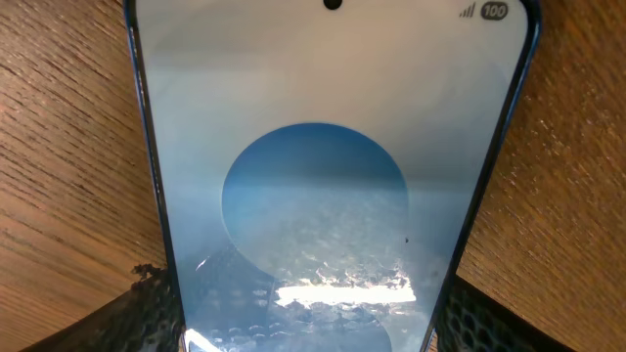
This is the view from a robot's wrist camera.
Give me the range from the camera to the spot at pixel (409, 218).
roughly 7.6 centimeters
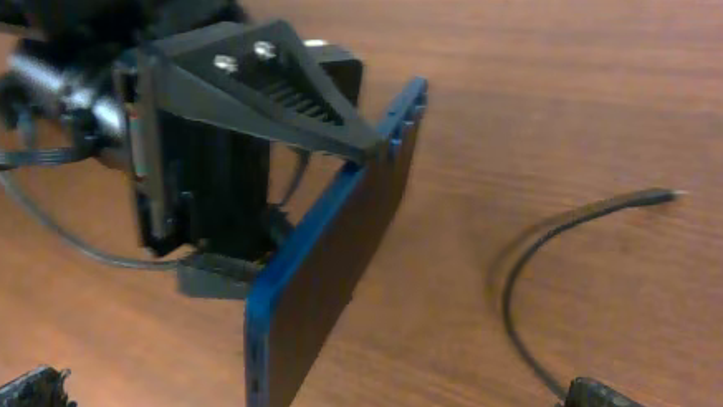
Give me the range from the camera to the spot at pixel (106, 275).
roughly 45.4 centimeters
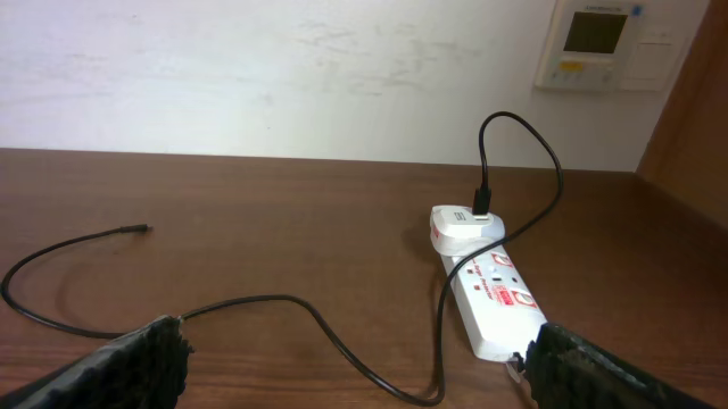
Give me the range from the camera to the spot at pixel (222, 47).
roughly 52.6 centimeters
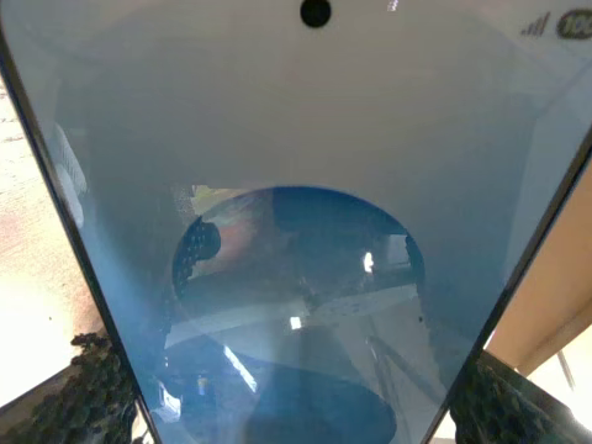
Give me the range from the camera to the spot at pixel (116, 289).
roughly 7.2 centimeters
